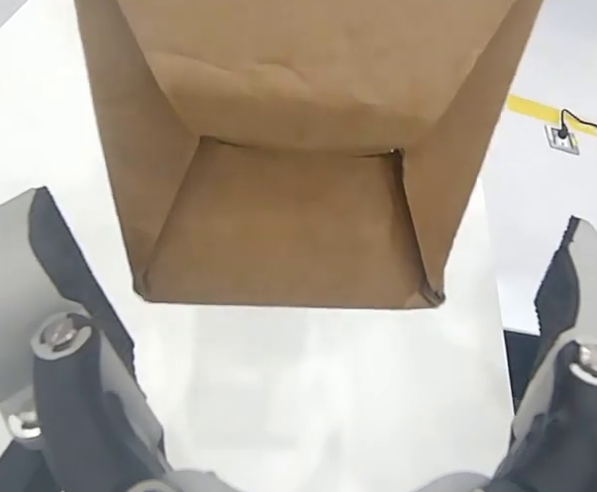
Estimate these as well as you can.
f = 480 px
Input: What distance is there between the spot at (458, 298) and the spot at (506, 191) in meters? Tell me briefly.
Output: Roughly 1.104m in a straight line.
Input: Depth order question: does the spot at (265, 481) come after the spot at (106, 217) going away from the camera? True or false?
Output: false
Input: Camera distance of the spot at (491, 443) in meters? Tell me briefly.
Output: 0.404m.
Input: Taking depth into account, what's the distance between the spot at (491, 443) and the spot at (365, 380) in meters? Tell me briefly.
Output: Roughly 0.120m in a straight line.
Input: Say how far the spot at (106, 217) is from the spot at (265, 481). Answer in meters. Tell me briefly.
Output: 0.256m or so.
Input: Estimate the distance between the camera and the spot at (562, 146). Answer in meters. Tell me briefly.
Output: 1.622m from the camera.
Input: Camera-to-spot at (458, 298) range in meters? Tell me briefly.
Output: 0.478m from the camera.
